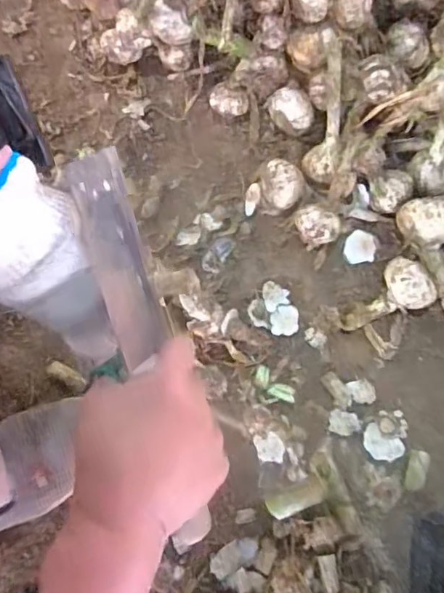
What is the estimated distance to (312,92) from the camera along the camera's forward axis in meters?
0.540

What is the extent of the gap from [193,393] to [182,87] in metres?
0.426

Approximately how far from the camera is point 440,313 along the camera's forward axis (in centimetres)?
54.9

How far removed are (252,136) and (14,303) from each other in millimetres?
368

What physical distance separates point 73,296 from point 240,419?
260mm

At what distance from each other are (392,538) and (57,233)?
1.383 feet

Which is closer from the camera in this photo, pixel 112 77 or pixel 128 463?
pixel 128 463

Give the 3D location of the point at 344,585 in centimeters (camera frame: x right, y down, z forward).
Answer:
(10.8, 25.4, 47.4)

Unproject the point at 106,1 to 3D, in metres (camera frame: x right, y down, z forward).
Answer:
(-0.130, -0.331, 0.563)

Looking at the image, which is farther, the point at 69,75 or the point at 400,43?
the point at 69,75

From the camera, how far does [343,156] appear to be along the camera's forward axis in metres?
0.523

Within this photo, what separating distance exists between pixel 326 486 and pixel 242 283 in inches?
8.33

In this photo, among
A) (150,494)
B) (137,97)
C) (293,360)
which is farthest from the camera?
(137,97)

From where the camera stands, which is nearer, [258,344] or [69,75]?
[258,344]

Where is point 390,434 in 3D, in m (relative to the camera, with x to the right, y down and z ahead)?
(0.165, 0.134, 0.517)

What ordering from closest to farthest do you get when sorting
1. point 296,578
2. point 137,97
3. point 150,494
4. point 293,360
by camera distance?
point 150,494
point 296,578
point 293,360
point 137,97

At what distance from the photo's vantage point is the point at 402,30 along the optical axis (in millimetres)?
507

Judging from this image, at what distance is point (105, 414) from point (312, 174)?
1.166 feet

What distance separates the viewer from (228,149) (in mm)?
585

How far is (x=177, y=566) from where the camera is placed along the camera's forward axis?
1.589 feet

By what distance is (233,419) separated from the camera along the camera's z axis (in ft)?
1.685

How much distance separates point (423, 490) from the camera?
514 mm

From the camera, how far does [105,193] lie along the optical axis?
0.304m
